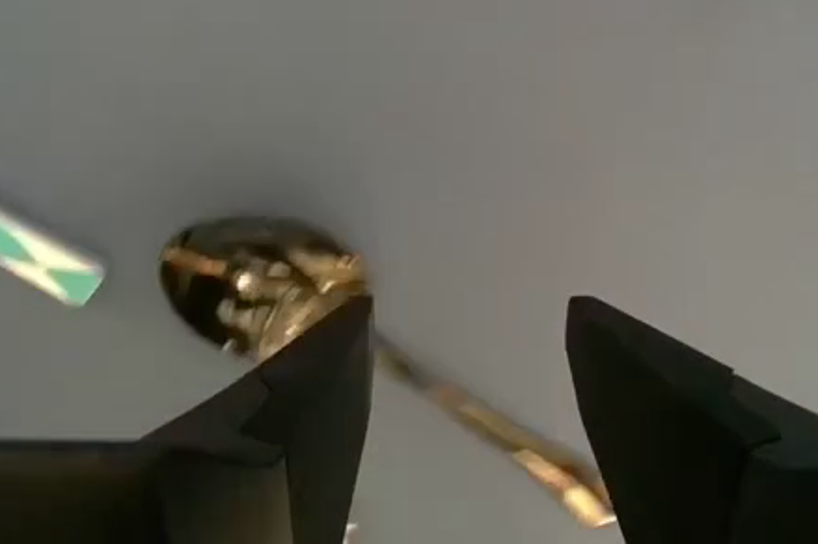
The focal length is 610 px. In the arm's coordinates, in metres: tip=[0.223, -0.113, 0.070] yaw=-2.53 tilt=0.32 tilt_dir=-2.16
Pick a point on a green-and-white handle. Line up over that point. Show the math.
Green-and-white handle: at (17, 246)
Spot straight below the gripper: (378, 228)
Gap right in the image ~ -0.091 m
Gap up in the image ~ 0.003 m
Image right, in the arm's axes = (cos(yaw), sin(yaw)) = (cos(-2.53), sin(-2.53)) = (-0.819, -0.574)
Image up, in the arm's axes = (-sin(yaw), cos(yaw)) = (0.574, -0.819)
Move = gap right * image right + gap up * image up = -0.091 * (-0.819, -0.574) + 0.003 * (0.574, -0.819) = (0.076, 0.050) m
Goal = tip + move = (0.223, -0.113) + (0.076, 0.050) = (0.299, -0.063) m
Length of the move = sqrt(0.076**2 + 0.050**2) = 0.091 m
Lined up before moving (within 0.02 m)? 0.091 >= 0.02, so no
